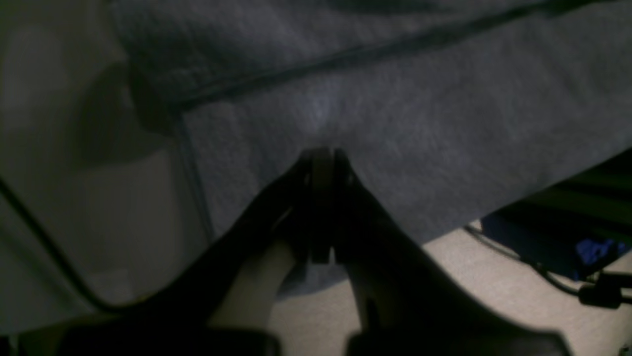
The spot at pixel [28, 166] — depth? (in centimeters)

13.5

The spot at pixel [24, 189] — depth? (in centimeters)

13.7

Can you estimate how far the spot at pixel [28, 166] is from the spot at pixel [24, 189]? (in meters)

0.013

